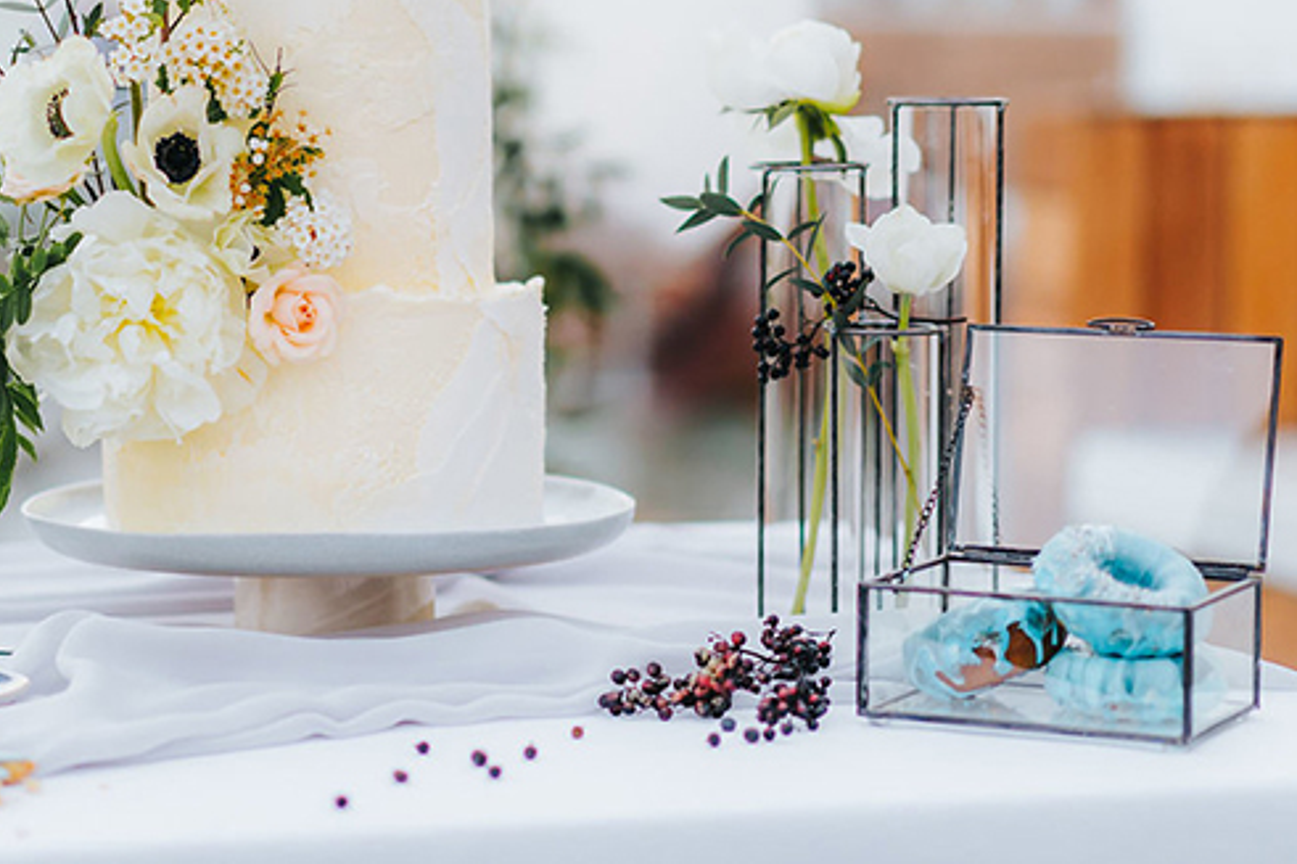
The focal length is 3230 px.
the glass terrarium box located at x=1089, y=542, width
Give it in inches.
6.6 in

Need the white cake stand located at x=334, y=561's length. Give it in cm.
26.2 cm

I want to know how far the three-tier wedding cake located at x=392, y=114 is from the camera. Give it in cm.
150.8 cm

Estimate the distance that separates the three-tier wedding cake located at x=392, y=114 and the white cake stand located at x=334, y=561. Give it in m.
0.214 m

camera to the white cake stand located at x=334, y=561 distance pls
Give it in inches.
56.6 in

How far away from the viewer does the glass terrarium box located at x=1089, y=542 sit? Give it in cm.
137.2 cm

